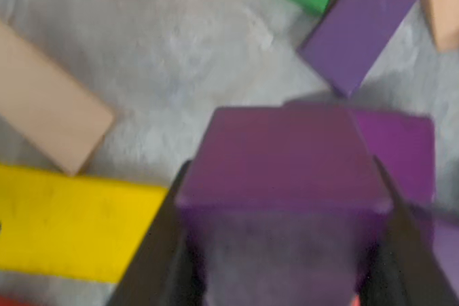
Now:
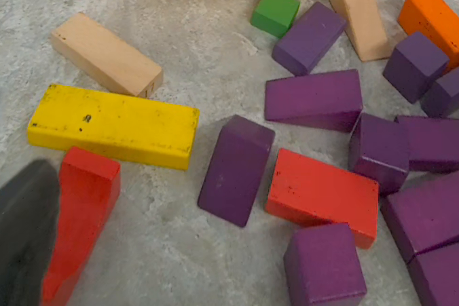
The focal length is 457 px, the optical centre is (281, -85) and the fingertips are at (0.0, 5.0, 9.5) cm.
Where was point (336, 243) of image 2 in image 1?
out of view
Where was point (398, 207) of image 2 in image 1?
out of view
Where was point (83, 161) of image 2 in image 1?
out of view
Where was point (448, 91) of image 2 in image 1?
out of view
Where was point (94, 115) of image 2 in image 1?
[5, 221]
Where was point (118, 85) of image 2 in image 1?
[44, 156]
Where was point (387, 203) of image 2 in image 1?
out of view
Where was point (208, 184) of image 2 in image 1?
out of view
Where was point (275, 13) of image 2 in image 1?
out of view
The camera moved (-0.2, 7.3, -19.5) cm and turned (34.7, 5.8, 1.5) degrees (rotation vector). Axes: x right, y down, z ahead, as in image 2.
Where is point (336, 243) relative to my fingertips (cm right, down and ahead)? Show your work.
Match in image 1: out of view, so can't triangulate
Depth by eye ≈ 22.1 cm
Right of the camera ≈ 2.7 cm
Down from the camera ≈ 14.9 cm
Offset = (right, down, depth) - fingertips = (2.7, 14.9, 22.1) - (0.0, 5.0, 9.5) = (2.7, 9.9, 12.6) cm
Would the fingertips close on that exact spot? no
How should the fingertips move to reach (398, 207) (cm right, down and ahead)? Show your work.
Match in image 1: out of view, so can't triangulate
Depth by eye ≈ 25.5 cm
Right of the camera ≈ 6.6 cm
Down from the camera ≈ 15.2 cm
Offset = (right, down, depth) - fingertips = (6.6, 15.2, 25.5) - (0.0, 5.0, 9.5) = (6.6, 10.2, 16.0) cm
Would the fingertips close on that exact spot? no
